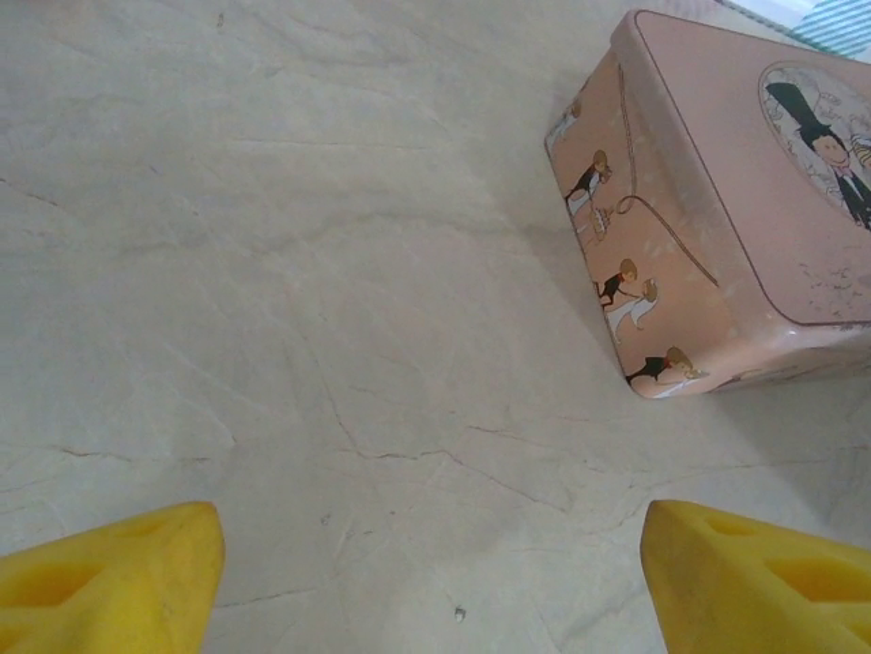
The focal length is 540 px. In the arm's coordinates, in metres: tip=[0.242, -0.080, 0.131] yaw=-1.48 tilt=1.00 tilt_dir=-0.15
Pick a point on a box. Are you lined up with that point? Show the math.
Box: at (709, 153)
Where the gripper would land, going straight down: (317, 577)
Error right in the picture ≈ 0.137 m
Error up in the picture ≈ 0.161 m
Picture right, in the arm's axes = (cos(yaw), sin(yaw)) = (cos(-1.48), sin(-1.48)) = (0.091, -0.996)
Picture up, in the arm's axes = (-sin(yaw), cos(yaw)) = (0.996, 0.091)
Move = error right × picture right + error up × picture up = 0.137 × (0.091, -0.996) + 0.161 × (0.996, 0.091) = (0.173, -0.122) m
Target = tip + move = (0.242, -0.080) + (0.173, -0.122) = (0.415, -0.202) m
Distance to move = √(0.173² + (-0.122)²) = 0.212 m
Lined up (within 0.02 m)? 0.212 ≥ 0.02, so no
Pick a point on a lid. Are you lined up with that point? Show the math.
Lid: at (760, 123)
Where the gripper would land, going straight down: (317, 577)
Error right in the picture ≈ 0.176 m
Error up in the picture ≈ 0.193 m
Picture right, in the arm's axes = (cos(yaw), sin(yaw)) = (cos(-1.48), sin(-1.48)) = (0.091, -0.996)
Picture up, in the arm's axes = (-sin(yaw), cos(yaw)) = (0.996, 0.091)
Move = error right × picture right + error up × picture up = 0.176 × (0.091, -0.996) + 0.193 × (0.996, 0.091) = (0.208, -0.158) m
Target = tip + move = (0.242, -0.080) + (0.208, -0.158) = (0.450, -0.238) m
Distance to move = √(0.208² + (-0.158)²) = 0.261 m
Lined up (within 0.02 m)? 0.261 ≥ 0.02, so no
